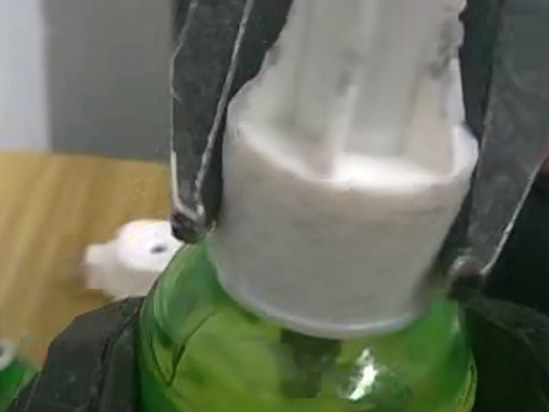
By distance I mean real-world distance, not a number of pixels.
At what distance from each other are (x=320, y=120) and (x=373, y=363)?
0.087 feet

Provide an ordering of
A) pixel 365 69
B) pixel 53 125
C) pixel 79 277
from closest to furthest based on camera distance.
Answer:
pixel 365 69 → pixel 79 277 → pixel 53 125

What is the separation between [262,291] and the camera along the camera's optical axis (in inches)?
2.64

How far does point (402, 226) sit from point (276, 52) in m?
0.020

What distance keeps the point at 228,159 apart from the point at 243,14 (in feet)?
0.078

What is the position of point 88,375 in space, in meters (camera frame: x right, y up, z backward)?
(-0.019, -0.018, -0.068)

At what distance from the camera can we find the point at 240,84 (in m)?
0.076

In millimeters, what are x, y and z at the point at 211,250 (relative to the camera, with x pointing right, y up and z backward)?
(-7, -5, -75)

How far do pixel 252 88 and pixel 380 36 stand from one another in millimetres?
15

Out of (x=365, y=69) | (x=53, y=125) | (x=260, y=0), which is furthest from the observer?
(x=53, y=125)

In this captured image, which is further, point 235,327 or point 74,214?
point 74,214

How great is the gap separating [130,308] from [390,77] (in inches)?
1.68

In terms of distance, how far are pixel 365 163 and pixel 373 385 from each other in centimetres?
2.4

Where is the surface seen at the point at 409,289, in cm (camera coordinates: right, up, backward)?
(1.3, -0.8, -6.7)

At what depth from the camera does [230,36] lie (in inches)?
3.09

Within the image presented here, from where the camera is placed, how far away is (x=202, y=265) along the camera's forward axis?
3.02 inches

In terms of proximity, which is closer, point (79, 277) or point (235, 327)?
point (235, 327)

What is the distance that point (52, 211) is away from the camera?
0.507 meters

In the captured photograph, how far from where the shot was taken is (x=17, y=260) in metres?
0.451

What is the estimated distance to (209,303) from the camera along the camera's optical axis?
0.240 ft

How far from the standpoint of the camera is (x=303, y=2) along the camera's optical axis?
61 millimetres

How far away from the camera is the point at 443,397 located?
0.073 metres

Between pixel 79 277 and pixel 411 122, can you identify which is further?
pixel 79 277
